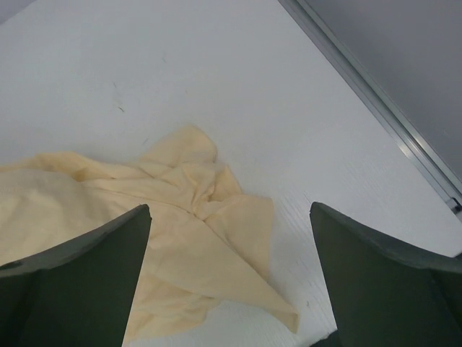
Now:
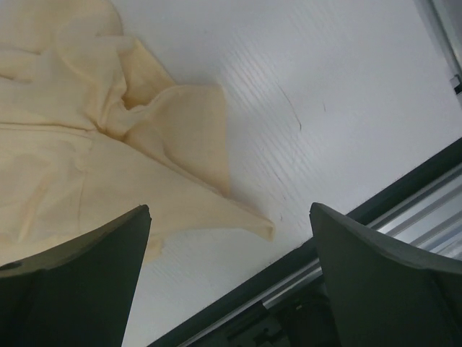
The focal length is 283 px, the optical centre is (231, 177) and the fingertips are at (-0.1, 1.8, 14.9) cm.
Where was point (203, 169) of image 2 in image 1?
[249, 253]
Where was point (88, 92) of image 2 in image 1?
[192, 190]
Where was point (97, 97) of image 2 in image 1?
[196, 194]
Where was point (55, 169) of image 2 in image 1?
[162, 228]
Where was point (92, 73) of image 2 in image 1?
[198, 181]
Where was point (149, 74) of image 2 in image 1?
[228, 186]
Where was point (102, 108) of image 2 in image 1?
[196, 200]
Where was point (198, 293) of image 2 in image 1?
out of view
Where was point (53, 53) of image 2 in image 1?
[180, 168]
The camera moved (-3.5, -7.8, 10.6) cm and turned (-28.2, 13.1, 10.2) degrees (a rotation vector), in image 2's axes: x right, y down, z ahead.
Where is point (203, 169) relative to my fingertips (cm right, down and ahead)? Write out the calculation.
Same point in image 1: (249, 253)
Lens distortion: small
Corrected for the turn = (249, 253) rotated by (28.2, -13.1, -10.2) degrees = (184, 113)
Shift in y = 113 - 169 = -56 px
Pixels from centre = 113 - 177 = -64 px
Depth = (focal length * move down - pixels from centre * move ahead) / shift = (283 * (-7.8) - (-64) * 10.6) / (-56) = (-2207.4 - (-678.4)) / (-56) = -1529 / (-56) = 27.3 cm
Right of the camera = (x - centre x) * depth / focal length = (203 - 231) * 27.3 / 283 = -2.7 cm
Down from the camera = (y - centre y) * depth / focal length = (169 - 177) * 27.3 / 283 = -0.8 cm
Offset = (right, down, depth) - fingertips = (-2.7, -0.8, 27.3) - (-0.1, 1.8, 14.9) = (-2.6, -2.6, 12.4) cm
Between the fingers? no
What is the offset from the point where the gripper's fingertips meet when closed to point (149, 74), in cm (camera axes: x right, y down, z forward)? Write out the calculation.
Same point in image 1: (228, 186)
Lens distortion: small
Corrected for the turn = (228, 186) rotated by (28.2, -13.1, -10.2) degrees = (145, 42)
Shift in y = 42 - 74 = -32 px
Pixels from centre = 42 - 177 = -135 px
Depth = (focal length * move down - pixels from centre * move ahead) / shift = (283 * (-7.8) - (-135) * 10.6) / (-32) = (-2207.4 - (-1431)) / (-32) = -776.4 / (-32) = 24.3 cm
Right of the camera ~ -7.2 cm
Down from the camera ~ -9.0 cm
Offset = (right, down, depth) - fingertips = (-7.2, -9.0, 24.3) - (-0.1, 1.8, 14.9) = (-7.1, -10.8, 9.4) cm
Between the fingers? no
